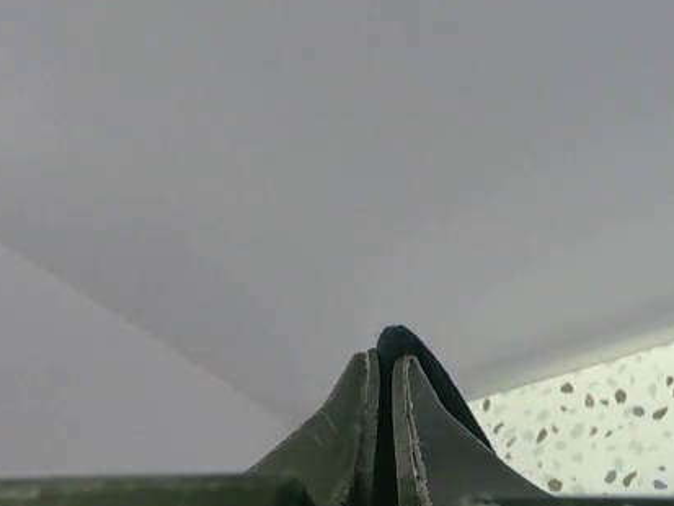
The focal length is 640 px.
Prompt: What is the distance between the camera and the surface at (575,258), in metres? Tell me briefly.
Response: About 0.668 metres.

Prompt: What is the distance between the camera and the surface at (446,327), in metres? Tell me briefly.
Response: About 0.810 metres.

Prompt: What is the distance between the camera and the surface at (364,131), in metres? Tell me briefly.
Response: About 0.602 metres.

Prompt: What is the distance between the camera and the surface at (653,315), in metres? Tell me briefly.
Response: About 0.713 metres.

